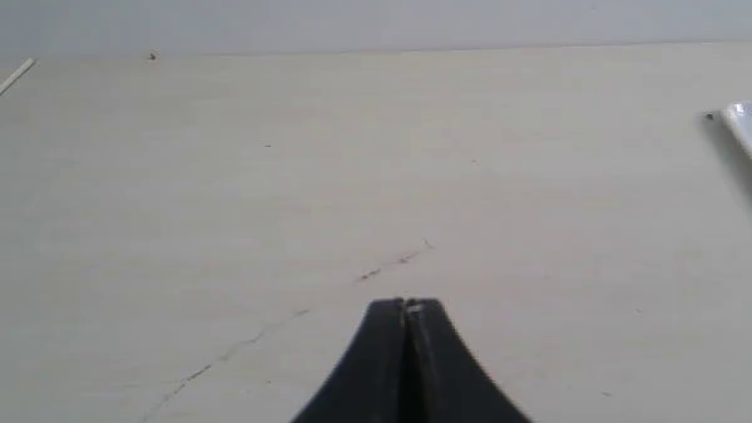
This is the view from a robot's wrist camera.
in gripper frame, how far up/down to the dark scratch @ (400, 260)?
4.5 inches down

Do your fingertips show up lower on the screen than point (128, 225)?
yes

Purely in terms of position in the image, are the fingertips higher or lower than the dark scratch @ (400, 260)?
lower

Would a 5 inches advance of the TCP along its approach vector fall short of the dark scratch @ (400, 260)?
yes

